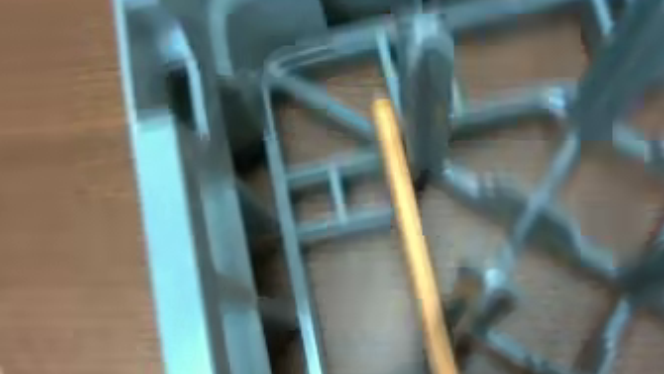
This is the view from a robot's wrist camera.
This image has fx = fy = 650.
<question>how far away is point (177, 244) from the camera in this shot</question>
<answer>About 12.9 centimeters.</answer>
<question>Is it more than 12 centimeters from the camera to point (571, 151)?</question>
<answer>yes</answer>
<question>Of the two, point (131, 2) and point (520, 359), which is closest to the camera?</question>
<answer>Point (131, 2) is nearer the lens.</answer>
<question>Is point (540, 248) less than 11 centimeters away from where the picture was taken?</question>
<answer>no</answer>
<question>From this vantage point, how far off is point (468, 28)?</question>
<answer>About 23.2 centimeters.</answer>
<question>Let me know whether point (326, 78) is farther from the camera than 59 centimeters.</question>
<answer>no</answer>
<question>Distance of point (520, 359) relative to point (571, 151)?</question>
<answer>They're about 6.9 centimeters apart.</answer>
